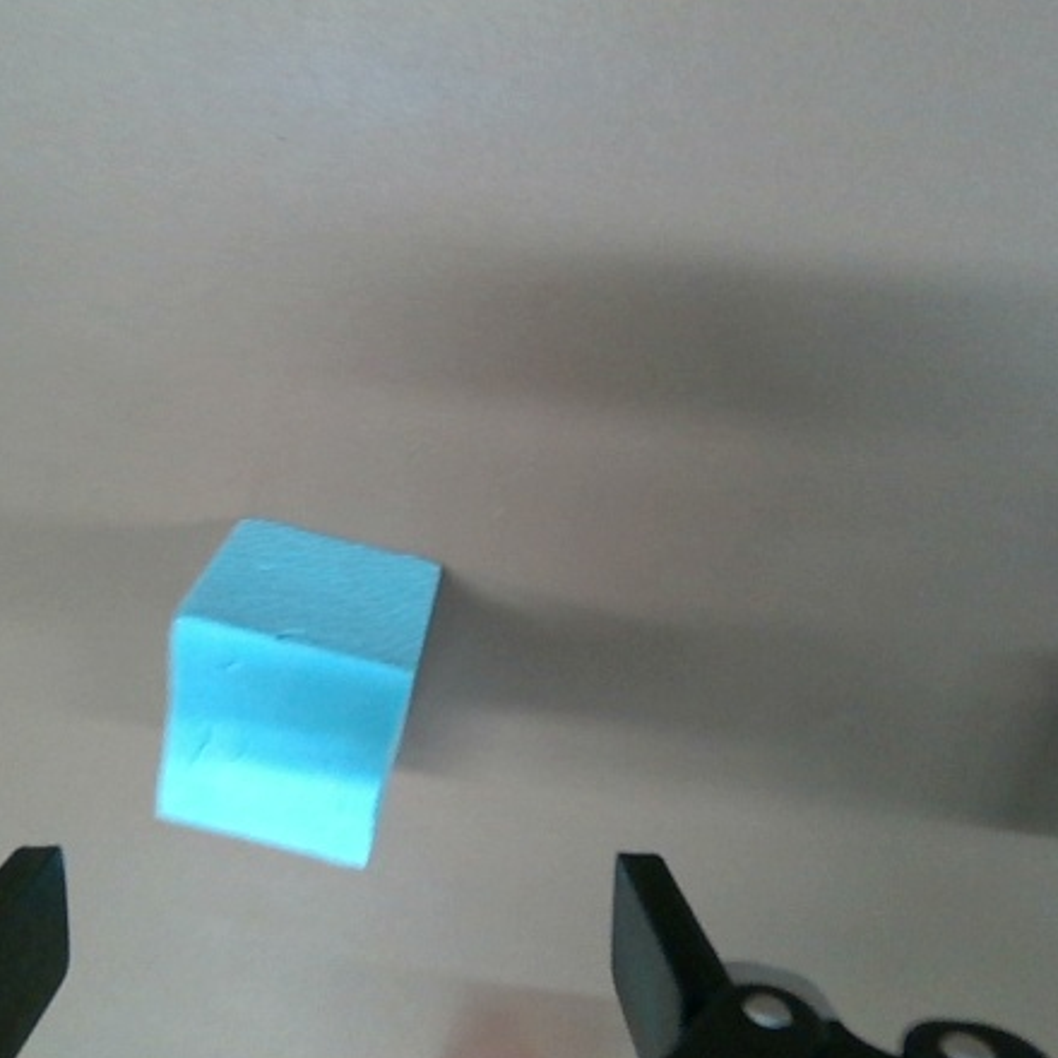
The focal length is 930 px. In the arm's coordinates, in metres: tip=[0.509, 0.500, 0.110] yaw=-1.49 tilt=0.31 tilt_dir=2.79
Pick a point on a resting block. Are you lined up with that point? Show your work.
Resting block: at (299, 628)
Where the gripper would land: (396, 684)
Gap right in the picture: about -0.024 m
Gap up in the picture: about 0.010 m
Picture right, in the arm's axes = (cos(yaw), sin(yaw)) = (cos(-1.49), sin(-1.49)) = (0.081, -0.997)
Picture up, in the arm's axes = (-sin(yaw), cos(yaw)) = (0.997, 0.081)
Move = gap right * picture right + gap up * picture up = -0.024 * (0.081, -0.997) + 0.010 * (0.997, 0.081) = (0.008, 0.025) m
Goal = tip + move = (0.509, 0.500) + (0.008, 0.025) = (0.517, 0.525) m
Distance to move = sqrt(0.008^2 + 0.025^2) = 0.026 m
Lined up (within 0.02 m)? 0.026 >= 0.02, so no
